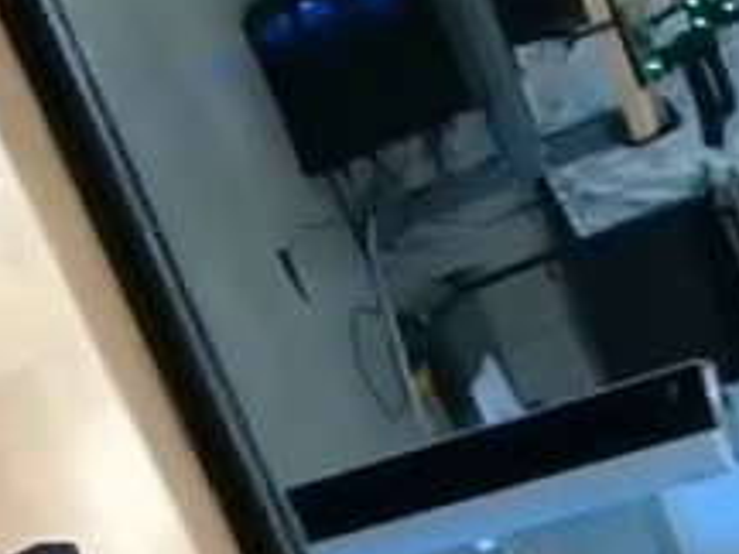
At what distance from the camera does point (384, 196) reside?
3276 millimetres

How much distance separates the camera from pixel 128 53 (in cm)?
235.4

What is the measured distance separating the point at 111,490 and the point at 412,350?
112.45 inches

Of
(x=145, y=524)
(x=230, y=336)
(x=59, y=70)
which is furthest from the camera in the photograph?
(x=230, y=336)

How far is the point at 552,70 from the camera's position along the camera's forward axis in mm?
3183

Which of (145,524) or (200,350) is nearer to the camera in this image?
(145,524)

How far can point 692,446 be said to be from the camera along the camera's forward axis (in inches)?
57.66

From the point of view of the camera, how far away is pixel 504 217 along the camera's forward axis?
11.436ft

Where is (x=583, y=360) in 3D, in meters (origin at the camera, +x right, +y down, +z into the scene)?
(0.671, 0.268, 3.493)

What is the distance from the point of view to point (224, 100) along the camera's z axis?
2703 millimetres

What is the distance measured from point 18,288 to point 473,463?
1297 millimetres

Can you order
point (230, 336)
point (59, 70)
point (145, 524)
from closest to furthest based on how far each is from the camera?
point (145, 524) < point (59, 70) < point (230, 336)

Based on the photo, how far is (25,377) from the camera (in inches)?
14.57

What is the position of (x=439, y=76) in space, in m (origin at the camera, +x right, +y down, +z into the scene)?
(0.178, -0.500, 2.902)

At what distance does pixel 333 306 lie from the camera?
285.2 cm

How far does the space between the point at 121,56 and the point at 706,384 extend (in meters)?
1.408

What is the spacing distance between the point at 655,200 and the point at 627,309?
345 millimetres

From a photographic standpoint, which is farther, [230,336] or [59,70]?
[230,336]

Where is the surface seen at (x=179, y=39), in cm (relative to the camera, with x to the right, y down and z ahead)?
(-42.9, -53.0, 259.2)

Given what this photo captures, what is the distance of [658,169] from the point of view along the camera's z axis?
131.62 inches

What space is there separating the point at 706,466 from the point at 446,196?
1.867m

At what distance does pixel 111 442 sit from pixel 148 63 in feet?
6.988
